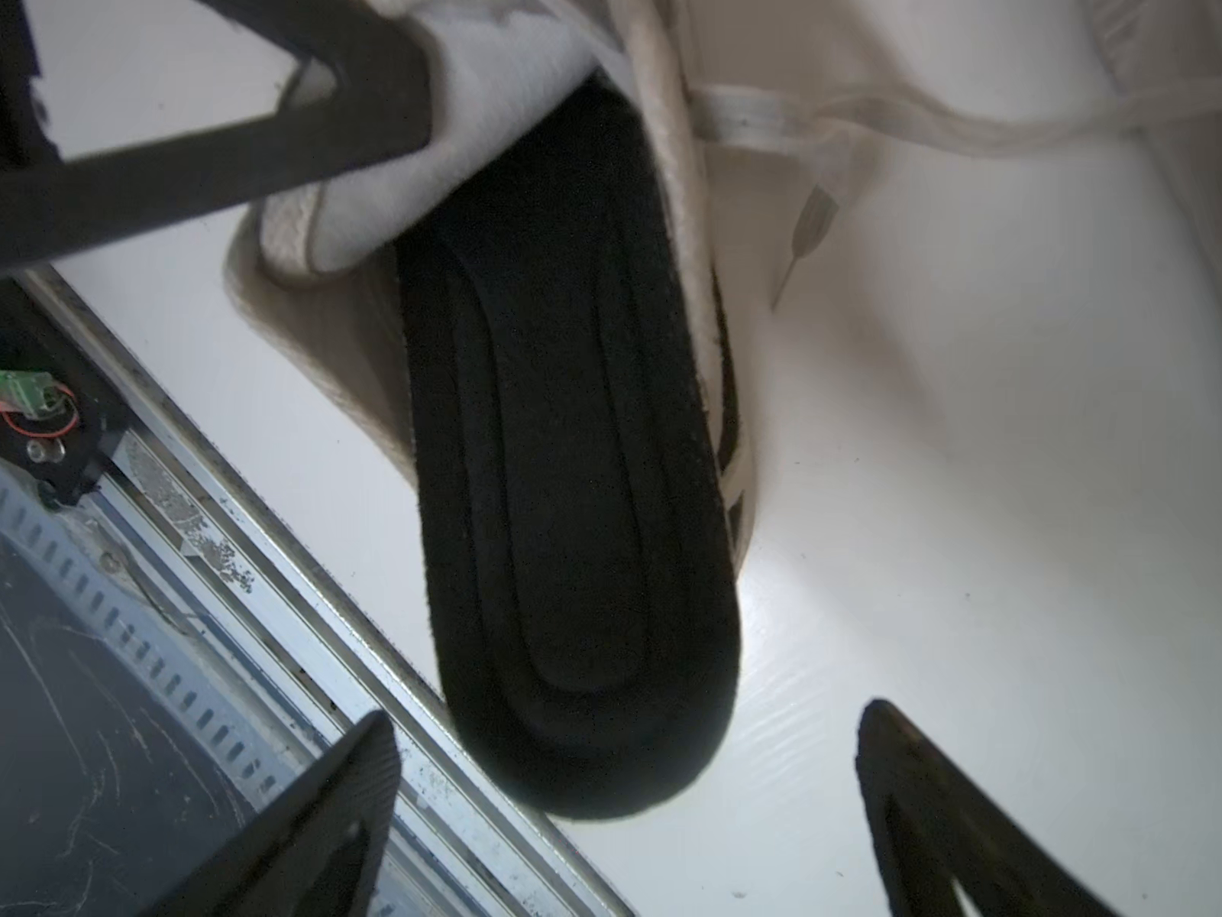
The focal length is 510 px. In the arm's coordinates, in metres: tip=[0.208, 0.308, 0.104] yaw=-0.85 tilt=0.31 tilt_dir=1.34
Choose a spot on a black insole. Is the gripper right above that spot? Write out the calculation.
Black insole: at (581, 587)
Going straight down, the gripper lands at: (663, 540)
Error right in the image ≈ -0.008 m
Error up in the image ≈ 0.026 m (measured in the arm's xy plane; from this camera angle, the point appears below the landing spot)
Image right, in the arm's axes = (cos(yaw), sin(yaw)) = (cos(-0.85), sin(-0.85)) = (0.660, -0.751)
Image up, in the arm's axes = (-sin(yaw), cos(yaw)) = (0.751, 0.660)
Move = error right × image right + error up × image up = -0.008 × (0.660, -0.751) + 0.026 × (0.751, 0.660) = (0.014, 0.023) m
New position = tip + move = (0.208, 0.308) + (0.014, 0.023) = (0.222, 0.331) m
Length of the move = √(0.014² + 0.023²) = 0.027 m
Lined up (within 0.02 m)? 0.027 ≥ 0.02, so no
